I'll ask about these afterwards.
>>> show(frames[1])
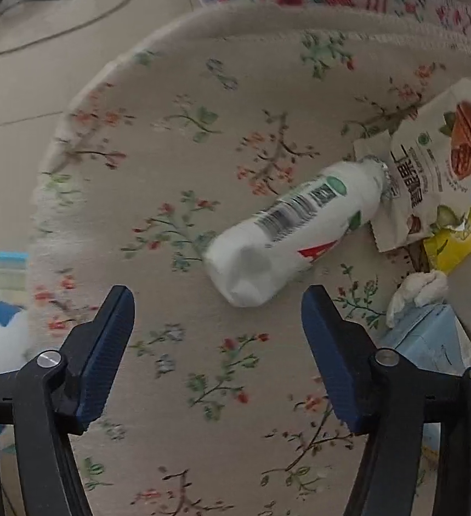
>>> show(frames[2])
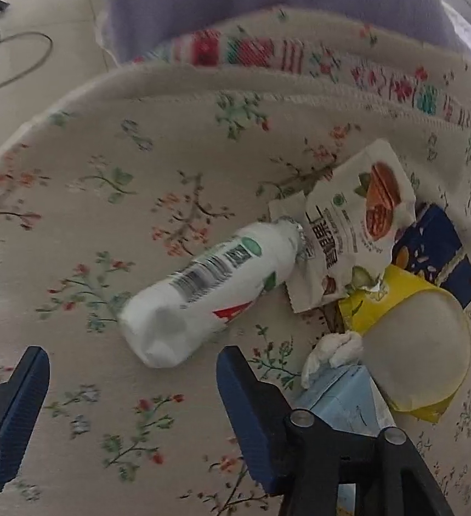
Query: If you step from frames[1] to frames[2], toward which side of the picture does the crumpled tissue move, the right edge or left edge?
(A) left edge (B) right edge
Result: (A)
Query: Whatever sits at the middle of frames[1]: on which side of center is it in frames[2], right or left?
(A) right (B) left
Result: (B)
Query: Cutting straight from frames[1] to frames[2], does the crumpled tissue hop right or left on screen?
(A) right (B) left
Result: (B)
